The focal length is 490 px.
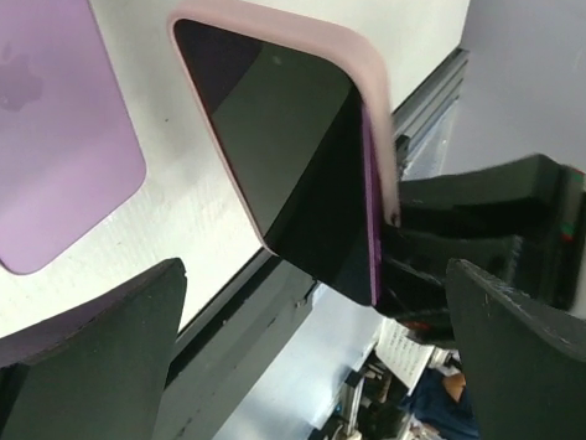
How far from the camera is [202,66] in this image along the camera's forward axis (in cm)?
16.5

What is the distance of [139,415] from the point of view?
4.56 inches

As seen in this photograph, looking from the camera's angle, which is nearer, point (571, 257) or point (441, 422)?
point (571, 257)

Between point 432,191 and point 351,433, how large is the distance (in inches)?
37.20

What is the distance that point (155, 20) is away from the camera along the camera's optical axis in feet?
0.664

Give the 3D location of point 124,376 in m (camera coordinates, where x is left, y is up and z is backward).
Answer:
(0.036, -0.034, -0.107)

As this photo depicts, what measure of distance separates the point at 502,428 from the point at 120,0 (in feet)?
0.619

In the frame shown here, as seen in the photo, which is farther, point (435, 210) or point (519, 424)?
point (435, 210)

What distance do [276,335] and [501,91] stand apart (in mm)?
477

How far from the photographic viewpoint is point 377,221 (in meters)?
0.194

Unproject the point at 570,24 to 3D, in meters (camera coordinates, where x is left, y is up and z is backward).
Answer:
(-0.342, 0.241, -0.571)

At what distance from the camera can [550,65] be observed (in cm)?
61.5

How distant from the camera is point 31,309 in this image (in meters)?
0.213

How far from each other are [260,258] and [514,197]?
232mm

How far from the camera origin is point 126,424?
0.355 ft

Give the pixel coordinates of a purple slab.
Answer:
(21,93)

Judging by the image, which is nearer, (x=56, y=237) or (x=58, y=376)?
(x=58, y=376)

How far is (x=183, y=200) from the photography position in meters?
0.271
